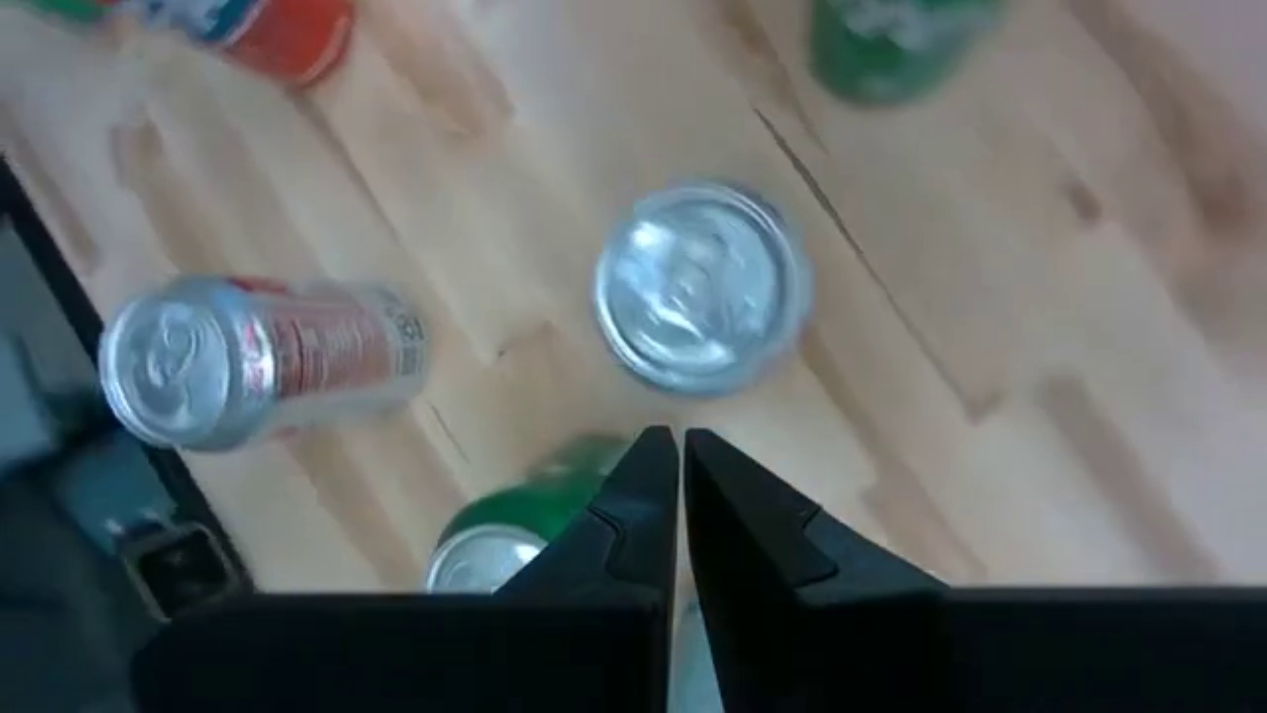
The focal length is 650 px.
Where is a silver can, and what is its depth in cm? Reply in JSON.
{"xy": [244, 359], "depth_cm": 21.7}
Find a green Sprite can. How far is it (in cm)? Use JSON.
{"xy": [503, 527], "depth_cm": 19.3}
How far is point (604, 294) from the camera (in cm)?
18.1
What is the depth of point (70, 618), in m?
0.385
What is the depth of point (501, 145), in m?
0.312
